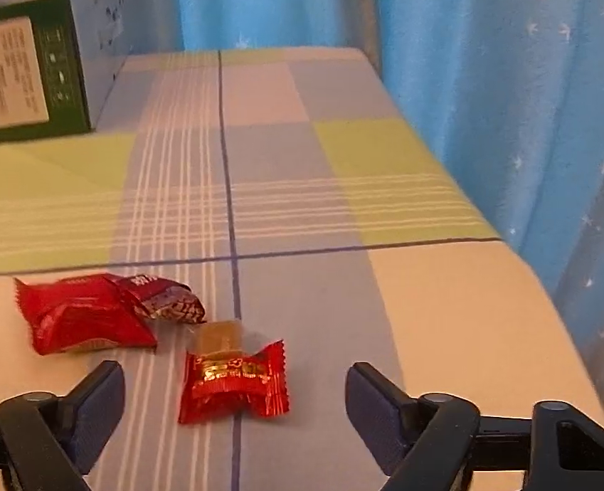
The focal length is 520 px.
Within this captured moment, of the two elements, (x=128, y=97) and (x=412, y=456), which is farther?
(x=128, y=97)

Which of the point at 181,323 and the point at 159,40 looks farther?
the point at 159,40

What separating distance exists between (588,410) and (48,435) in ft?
0.771

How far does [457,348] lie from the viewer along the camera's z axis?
25.3cm

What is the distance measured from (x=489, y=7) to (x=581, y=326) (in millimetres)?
641

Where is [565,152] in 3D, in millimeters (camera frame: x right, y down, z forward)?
(393, -134, 713)

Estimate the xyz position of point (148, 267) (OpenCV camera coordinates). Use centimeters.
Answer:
(-8.7, 1.2, 29.5)

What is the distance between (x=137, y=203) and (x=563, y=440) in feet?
1.019

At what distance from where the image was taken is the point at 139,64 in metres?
0.577

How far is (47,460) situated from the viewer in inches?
2.65

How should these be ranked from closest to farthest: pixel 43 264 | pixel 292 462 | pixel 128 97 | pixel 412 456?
1. pixel 412 456
2. pixel 292 462
3. pixel 43 264
4. pixel 128 97

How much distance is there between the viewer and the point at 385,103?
0.485m

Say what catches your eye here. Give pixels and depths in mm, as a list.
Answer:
- checked tabletop [378, 208]: 345 mm

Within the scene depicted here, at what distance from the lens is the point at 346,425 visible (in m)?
0.219

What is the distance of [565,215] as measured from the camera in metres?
0.797

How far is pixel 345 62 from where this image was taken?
0.585 metres

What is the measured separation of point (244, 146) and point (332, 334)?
200 mm

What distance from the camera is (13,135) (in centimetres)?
41.2
